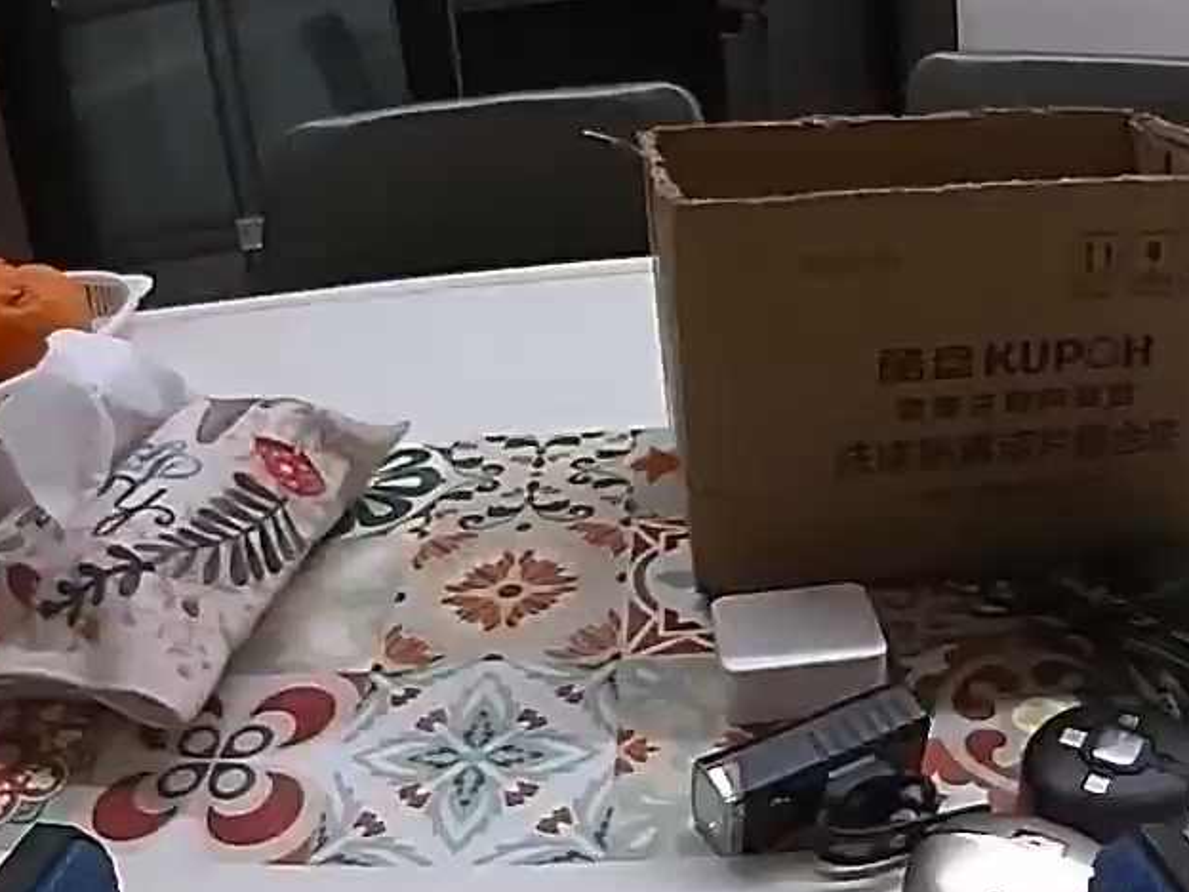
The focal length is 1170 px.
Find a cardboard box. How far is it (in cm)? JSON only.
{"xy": [980, 336], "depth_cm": 38.1}
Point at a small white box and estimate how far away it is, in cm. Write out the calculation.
Pixel: (801, 654)
Opposite edges: (720, 666), (885, 636)
Span in pixels = √((885 - 720)² + (666 - 636)²) = 168 px
Actual span ≈ 5.5 cm
Depth = focal length × actual span / span in pixels = 1170 × 5.5 / 168 = 38.3 cm
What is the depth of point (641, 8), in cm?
185.0
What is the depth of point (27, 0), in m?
1.599
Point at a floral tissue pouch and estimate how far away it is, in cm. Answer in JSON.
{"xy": [122, 603], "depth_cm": 37.7}
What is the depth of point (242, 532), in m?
0.436
